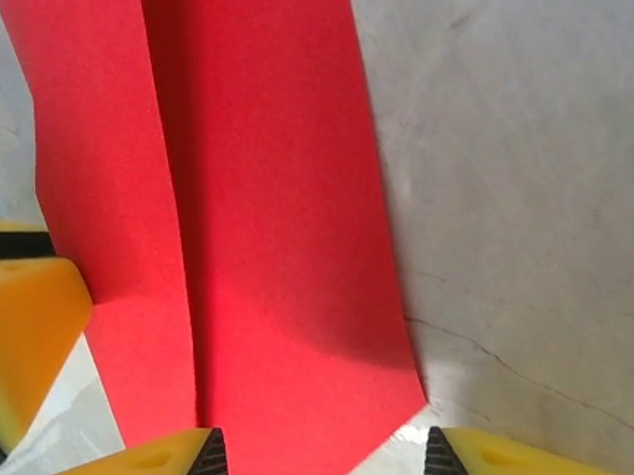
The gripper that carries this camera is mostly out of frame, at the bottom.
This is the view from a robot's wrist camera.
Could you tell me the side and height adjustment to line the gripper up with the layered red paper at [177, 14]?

Left by 0.025 metres / up by 0.063 metres.

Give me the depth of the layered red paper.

0.097 metres.

